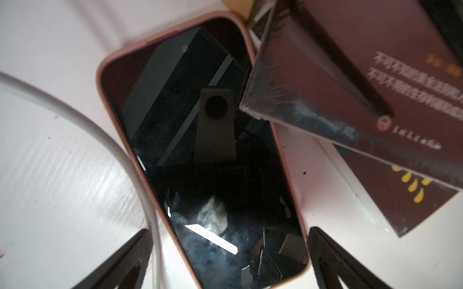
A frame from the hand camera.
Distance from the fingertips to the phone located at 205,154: 47 mm.
